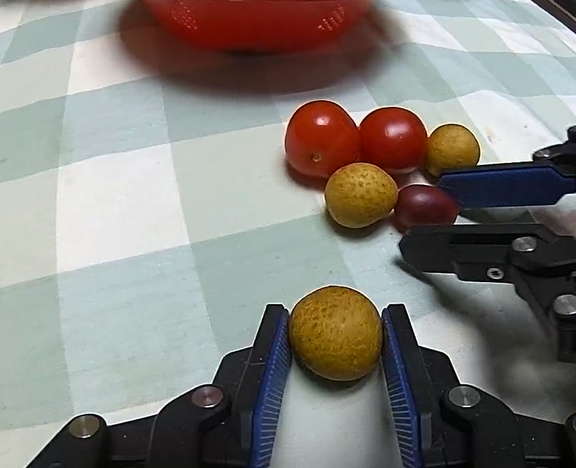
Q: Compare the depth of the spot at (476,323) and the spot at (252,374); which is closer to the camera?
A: the spot at (252,374)
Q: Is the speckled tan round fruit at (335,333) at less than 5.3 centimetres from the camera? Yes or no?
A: no
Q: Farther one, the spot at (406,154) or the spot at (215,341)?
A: the spot at (406,154)
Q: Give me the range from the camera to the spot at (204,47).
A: about 20.9 centimetres
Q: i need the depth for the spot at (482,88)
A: about 22.2 centimetres
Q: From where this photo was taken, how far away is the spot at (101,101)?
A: about 18.6 centimetres
